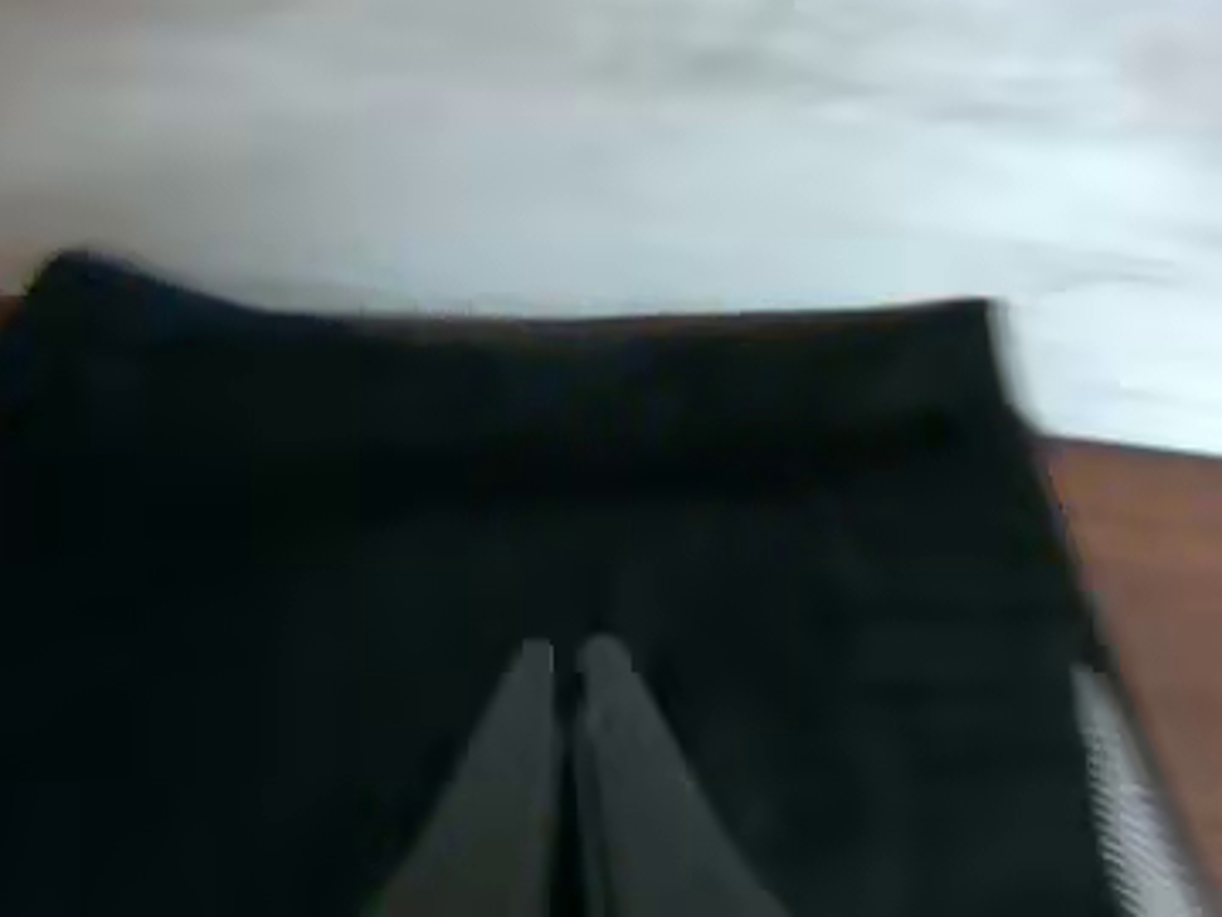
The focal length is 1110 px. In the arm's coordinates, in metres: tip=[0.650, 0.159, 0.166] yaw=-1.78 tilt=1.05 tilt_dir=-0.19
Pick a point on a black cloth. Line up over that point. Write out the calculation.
Black cloth: at (341, 582)
Spot straight below the gripper: (593, 898)
Error right in the image ~ -0.060 m
Error up in the image ~ 0.067 m
Image right, in the arm's axes = (cos(yaw), sin(yaw)) = (cos(-1.78), sin(-1.78)) = (-0.208, -0.978)
Image up, in the arm's axes = (-sin(yaw), cos(yaw)) = (0.978, -0.208)
Move = error right * image right + error up * image up = -0.060 * (-0.208, -0.978) + 0.067 * (0.978, -0.208) = (0.078, 0.045) m
Target = tip + move = (0.650, 0.159) + (0.078, 0.045) = (0.728, 0.204) m
Length of the move = sqrt(0.078**2 + 0.045**2) = 0.090 m
Lined up before moving (within 0.02 m)? 0.090 >= 0.02, so no
